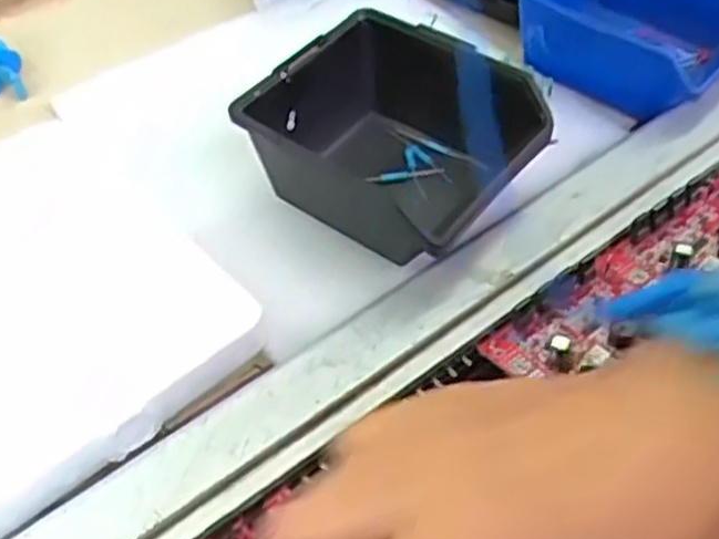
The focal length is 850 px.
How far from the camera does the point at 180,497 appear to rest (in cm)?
35.1

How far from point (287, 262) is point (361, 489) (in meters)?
0.263

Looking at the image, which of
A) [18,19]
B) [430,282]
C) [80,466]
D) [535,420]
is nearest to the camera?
[535,420]

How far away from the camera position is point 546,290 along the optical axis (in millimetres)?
417

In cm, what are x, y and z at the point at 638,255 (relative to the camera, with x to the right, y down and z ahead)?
(14.6, -0.8, 44.2)

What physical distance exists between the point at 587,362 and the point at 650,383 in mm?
165

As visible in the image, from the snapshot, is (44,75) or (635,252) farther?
(44,75)

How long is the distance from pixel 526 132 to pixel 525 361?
0.136 m

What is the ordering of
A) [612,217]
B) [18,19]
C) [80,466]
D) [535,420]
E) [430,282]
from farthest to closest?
[18,19], [612,217], [430,282], [80,466], [535,420]

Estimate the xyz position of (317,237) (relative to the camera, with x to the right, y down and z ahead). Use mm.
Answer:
(-23, -18, 467)

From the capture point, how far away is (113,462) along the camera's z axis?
373 millimetres

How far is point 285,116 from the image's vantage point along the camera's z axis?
46.7 cm

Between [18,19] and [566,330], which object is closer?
[566,330]

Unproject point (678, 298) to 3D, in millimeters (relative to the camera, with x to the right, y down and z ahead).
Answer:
(92, 8, 244)

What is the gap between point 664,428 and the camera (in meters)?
0.226

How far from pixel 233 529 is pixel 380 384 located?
0.297 ft

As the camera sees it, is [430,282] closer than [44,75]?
Yes

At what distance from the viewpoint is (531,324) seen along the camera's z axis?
1.349 feet

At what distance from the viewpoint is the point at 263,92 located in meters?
0.449

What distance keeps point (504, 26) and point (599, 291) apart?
9.74 inches

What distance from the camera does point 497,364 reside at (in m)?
0.401

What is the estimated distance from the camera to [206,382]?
39.8cm
